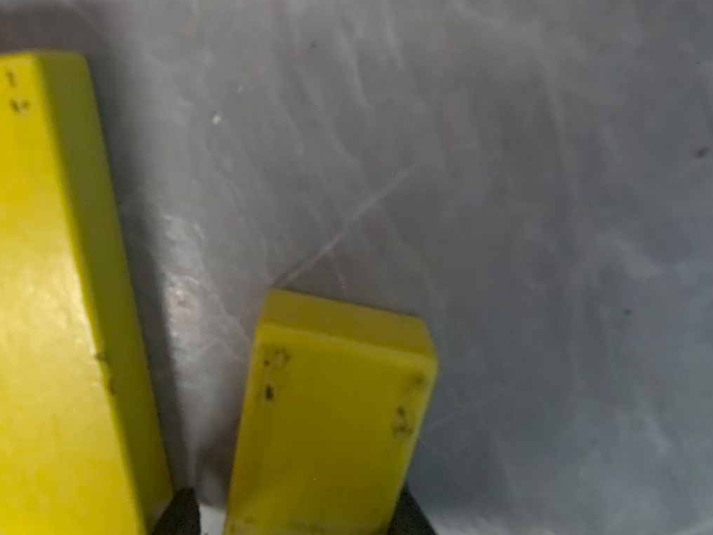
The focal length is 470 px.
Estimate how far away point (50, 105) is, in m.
0.06
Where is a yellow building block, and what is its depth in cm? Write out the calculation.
Pixel: (334, 417)
Opposite edges: (230, 481), (395, 509)
Size in the image = √((395 − 230)² + (509 − 481)²) = 167 px
True size ≈ 2.9 cm
Distance from the camera = focal length × true size ÷ size in the image = 470 × 2.9 ÷ 167 = 8.2 cm
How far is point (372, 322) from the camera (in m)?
0.08
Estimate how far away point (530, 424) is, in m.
0.09
